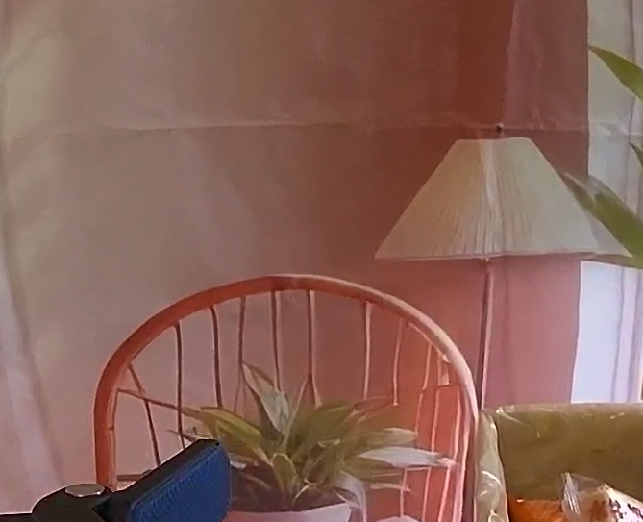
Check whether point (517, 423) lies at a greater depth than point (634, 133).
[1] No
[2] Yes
[1]
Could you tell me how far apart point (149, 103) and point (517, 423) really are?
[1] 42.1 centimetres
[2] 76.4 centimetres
[1]
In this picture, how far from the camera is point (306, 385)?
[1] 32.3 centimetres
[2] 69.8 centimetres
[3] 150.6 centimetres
[2]
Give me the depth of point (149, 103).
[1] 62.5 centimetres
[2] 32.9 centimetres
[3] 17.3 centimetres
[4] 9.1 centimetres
[1]
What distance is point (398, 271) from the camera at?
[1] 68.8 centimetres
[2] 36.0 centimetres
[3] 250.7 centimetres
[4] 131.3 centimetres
[1]
